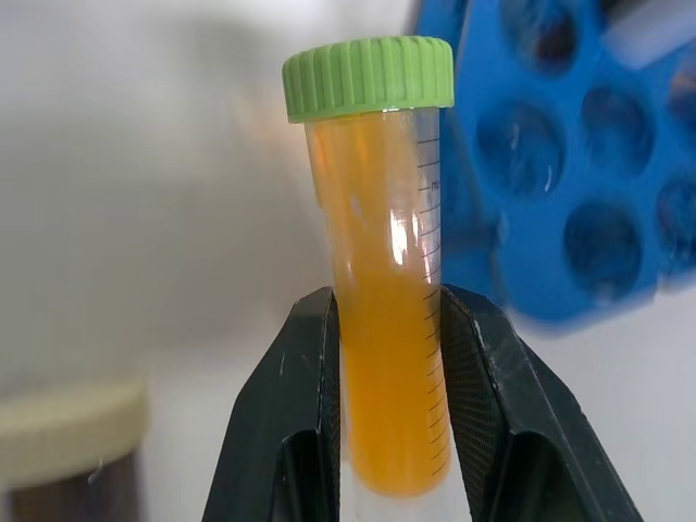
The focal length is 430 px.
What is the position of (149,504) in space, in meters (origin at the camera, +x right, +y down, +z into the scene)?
(-0.052, 0.064, 0.112)

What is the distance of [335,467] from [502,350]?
3.3cm

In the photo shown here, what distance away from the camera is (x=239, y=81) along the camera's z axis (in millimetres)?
127

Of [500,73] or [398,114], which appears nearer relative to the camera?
[398,114]

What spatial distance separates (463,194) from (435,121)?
0.03 m

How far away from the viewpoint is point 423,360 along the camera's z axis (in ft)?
0.30

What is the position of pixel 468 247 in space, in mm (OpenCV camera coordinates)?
(32, -4, 114)

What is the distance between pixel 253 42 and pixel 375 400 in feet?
0.35

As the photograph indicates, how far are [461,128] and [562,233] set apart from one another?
0.04 meters

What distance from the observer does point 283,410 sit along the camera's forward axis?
62 mm

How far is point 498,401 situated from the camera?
62 millimetres

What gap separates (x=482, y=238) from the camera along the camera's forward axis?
112 millimetres

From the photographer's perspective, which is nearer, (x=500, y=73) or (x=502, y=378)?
(x=502, y=378)

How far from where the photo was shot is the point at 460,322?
0.265ft

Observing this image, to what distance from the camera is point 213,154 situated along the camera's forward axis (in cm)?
12.4

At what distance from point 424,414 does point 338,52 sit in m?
0.08

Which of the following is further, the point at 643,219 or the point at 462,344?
the point at 643,219

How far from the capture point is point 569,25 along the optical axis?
0.407 feet

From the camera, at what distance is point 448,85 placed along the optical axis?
0.08 meters

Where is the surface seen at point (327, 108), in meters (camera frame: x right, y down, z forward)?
(-0.003, -0.027, 0.075)

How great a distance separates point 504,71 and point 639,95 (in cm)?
5.1
